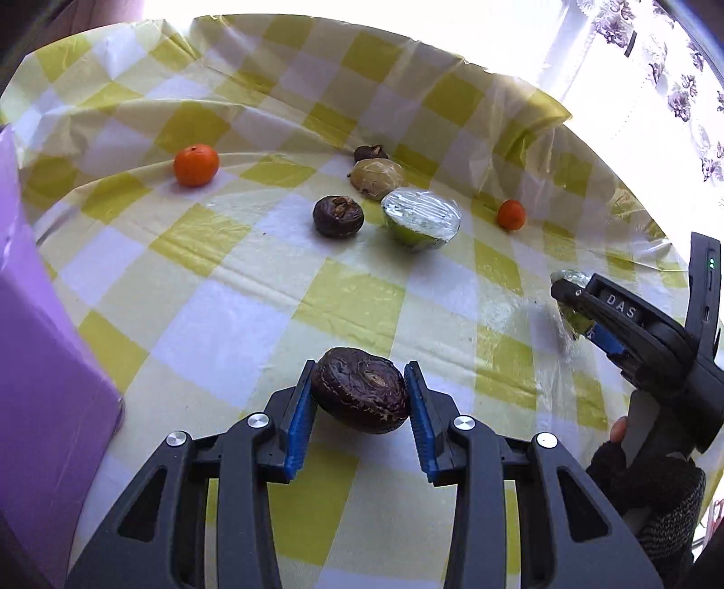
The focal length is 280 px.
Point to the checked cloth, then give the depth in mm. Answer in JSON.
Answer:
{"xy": [254, 317], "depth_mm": 141}

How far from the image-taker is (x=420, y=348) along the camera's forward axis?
161 millimetres

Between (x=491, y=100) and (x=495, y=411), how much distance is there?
331 millimetres

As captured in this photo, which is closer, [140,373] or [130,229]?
[140,373]

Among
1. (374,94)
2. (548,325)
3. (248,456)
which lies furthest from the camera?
(374,94)

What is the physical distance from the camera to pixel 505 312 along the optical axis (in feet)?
0.682

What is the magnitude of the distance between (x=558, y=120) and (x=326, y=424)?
0.409 metres

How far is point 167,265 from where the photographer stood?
141 millimetres

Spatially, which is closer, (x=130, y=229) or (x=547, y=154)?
(x=130, y=229)

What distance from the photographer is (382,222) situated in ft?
0.751

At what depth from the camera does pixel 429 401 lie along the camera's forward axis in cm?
8.6

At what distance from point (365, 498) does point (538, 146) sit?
1.330 ft

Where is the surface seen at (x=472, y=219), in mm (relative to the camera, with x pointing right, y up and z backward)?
(124, 94, -293)

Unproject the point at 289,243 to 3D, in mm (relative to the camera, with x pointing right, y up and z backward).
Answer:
(-50, 38, -182)

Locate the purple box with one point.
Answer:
(49, 361)

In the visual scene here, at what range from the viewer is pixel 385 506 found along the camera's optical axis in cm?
10.0

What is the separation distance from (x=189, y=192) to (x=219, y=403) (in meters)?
0.175

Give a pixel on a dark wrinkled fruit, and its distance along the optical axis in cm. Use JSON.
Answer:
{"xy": [362, 390], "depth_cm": 9.5}

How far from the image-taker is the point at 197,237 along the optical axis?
16.1 centimetres

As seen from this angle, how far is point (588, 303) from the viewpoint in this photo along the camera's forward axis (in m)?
0.143
